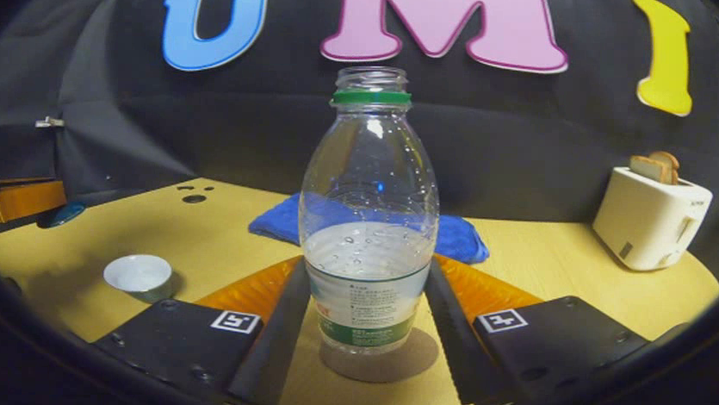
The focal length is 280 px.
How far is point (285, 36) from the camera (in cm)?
48.4
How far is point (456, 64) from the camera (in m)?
0.419
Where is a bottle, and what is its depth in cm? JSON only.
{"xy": [368, 208], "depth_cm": 10.7}
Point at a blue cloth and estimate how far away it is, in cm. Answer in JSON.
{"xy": [459, 245], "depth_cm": 35.9}
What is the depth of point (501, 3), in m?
0.357
